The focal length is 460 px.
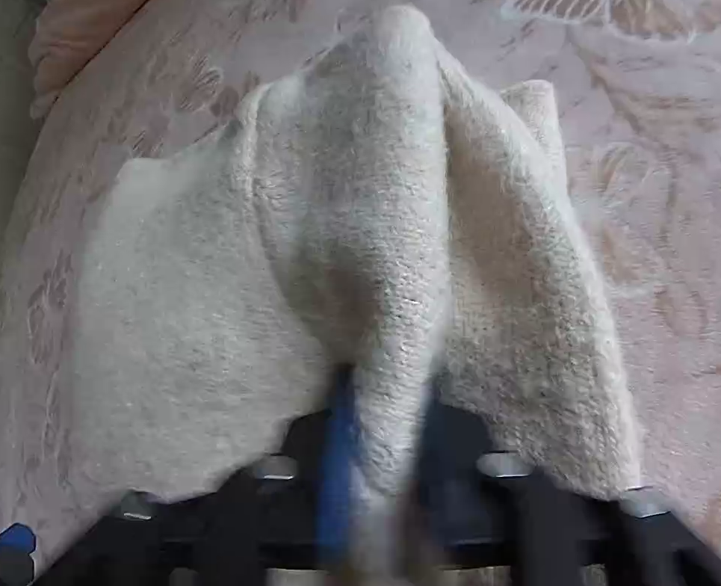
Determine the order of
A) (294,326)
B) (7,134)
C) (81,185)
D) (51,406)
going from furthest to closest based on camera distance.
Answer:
(7,134), (81,185), (51,406), (294,326)

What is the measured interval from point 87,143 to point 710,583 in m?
0.787

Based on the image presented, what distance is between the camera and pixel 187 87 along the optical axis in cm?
43.5

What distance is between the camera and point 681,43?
0.487 feet

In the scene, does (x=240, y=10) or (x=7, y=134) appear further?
(x=7, y=134)

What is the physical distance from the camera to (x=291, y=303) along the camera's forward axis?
0.156 meters

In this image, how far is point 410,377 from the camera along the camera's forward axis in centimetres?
11.9

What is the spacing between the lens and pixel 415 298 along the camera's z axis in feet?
0.406

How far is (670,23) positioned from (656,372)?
16.1 centimetres

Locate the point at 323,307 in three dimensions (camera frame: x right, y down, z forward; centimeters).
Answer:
(-1.2, 0.5, 14.7)

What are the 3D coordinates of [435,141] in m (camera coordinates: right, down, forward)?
(0.022, -0.045, 0.134)

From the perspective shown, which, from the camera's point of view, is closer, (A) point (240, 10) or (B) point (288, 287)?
(B) point (288, 287)

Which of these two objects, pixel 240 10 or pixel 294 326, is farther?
pixel 240 10

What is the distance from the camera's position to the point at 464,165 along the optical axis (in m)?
0.138

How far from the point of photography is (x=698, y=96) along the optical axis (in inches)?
5.50

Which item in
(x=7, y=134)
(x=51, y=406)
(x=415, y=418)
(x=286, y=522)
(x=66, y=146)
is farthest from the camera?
(x=7, y=134)

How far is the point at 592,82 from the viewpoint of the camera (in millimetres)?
171

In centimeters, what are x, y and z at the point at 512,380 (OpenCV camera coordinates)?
(4.1, 2.4, 12.2)

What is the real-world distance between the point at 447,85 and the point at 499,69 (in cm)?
8.6

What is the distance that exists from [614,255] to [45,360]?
58.1 centimetres

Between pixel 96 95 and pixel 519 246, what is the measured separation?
2.727ft

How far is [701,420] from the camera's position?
0.114 metres

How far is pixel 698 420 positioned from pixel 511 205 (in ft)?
0.303
